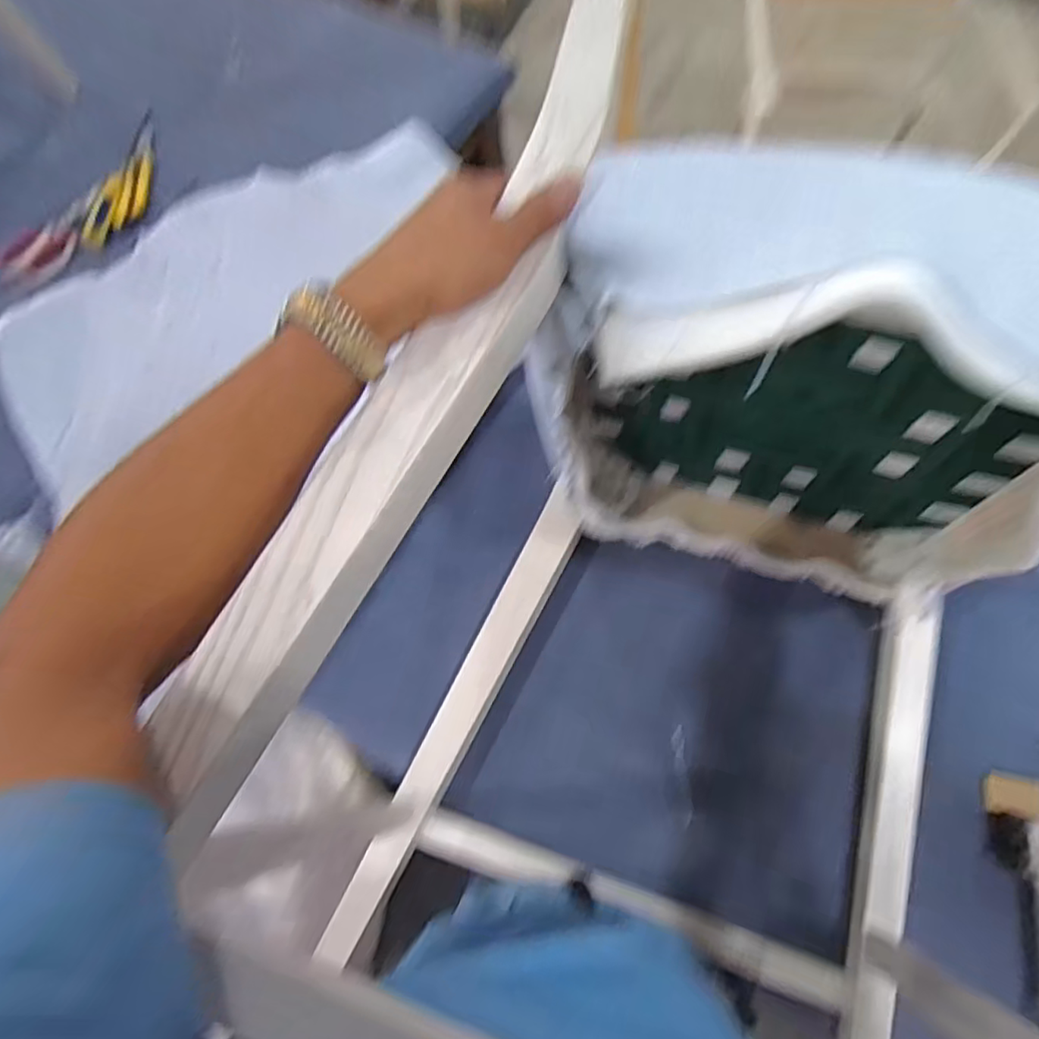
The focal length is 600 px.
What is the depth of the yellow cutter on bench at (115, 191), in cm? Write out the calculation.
Opposite edges: (155, 135), (79, 243)
Physical size ≈ 20.0 cm
Apparent size = √((155 - 79)² + (243 - 135)²) = 132 px
Distance from the camera = focal length × physical size / apparent size = 600 × 20.0 / 132 = 90.9 cm
